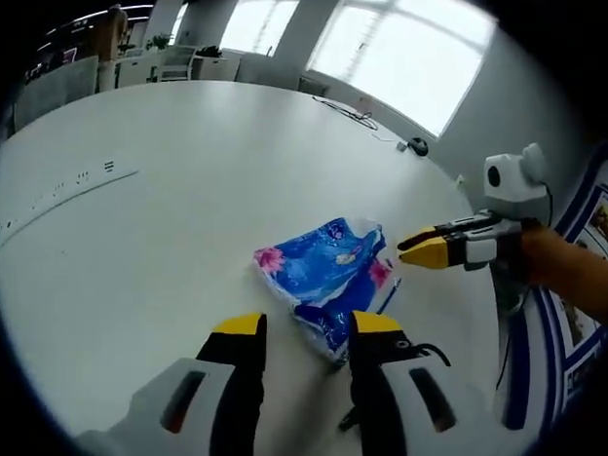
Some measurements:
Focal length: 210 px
need distance the spot at pixel column 344, row 285 to the spot at pixel column 305, row 109
A: 71.0 cm B: 39.0 cm
A
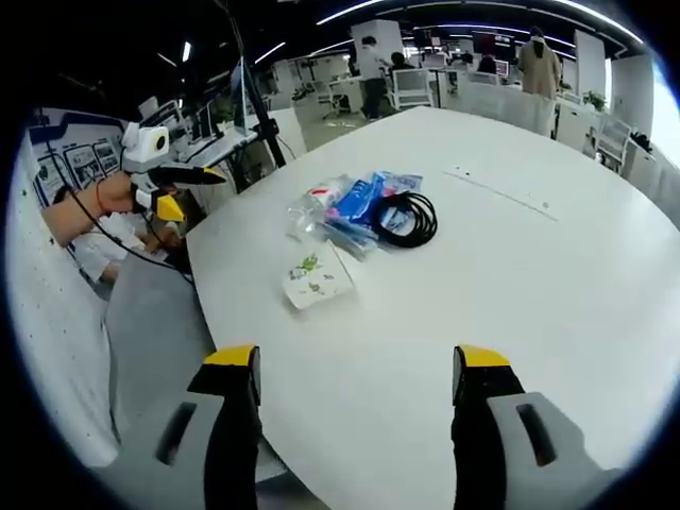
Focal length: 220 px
need distance the spot at pixel column 353, row 164 to the spot at pixel column 296, row 300
A: 43.0 cm B: 62.0 cm
A
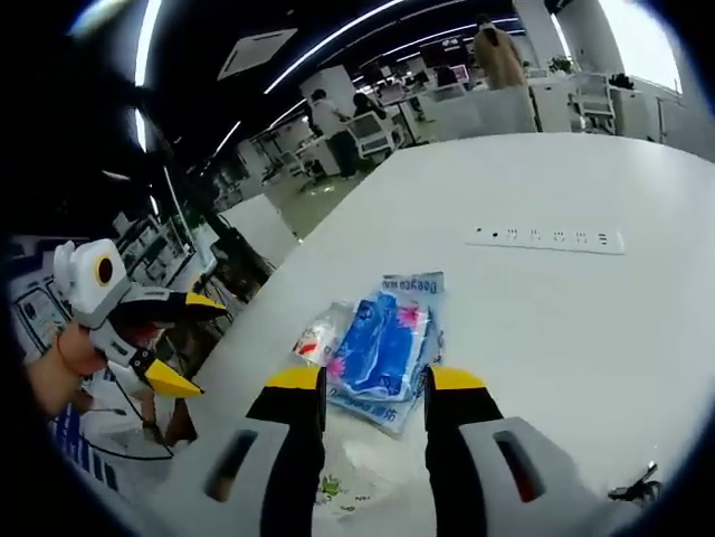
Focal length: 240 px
need distance the spot at pixel column 315, row 416 to the spot at pixel column 563, row 253
A: 36.7 cm B: 79.6 cm
A
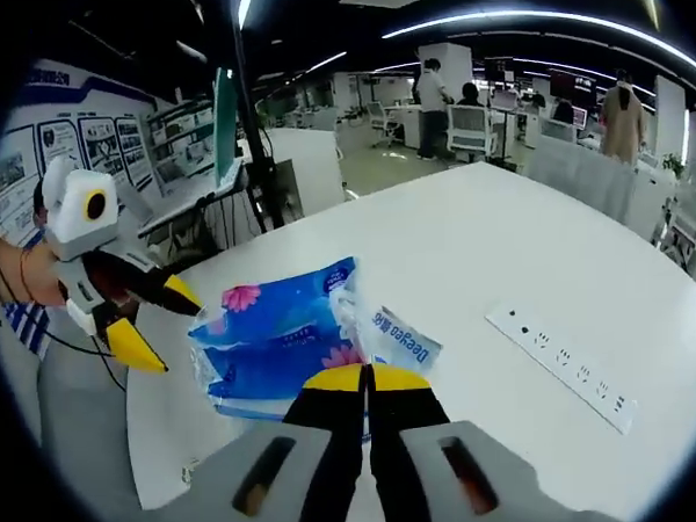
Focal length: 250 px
need distance the spot at pixel column 433, row 92 to the spot at pixel column 419, row 255
A: 168.4 cm B: 42.4 cm C: 84.5 cm D: 335.6 cm
D
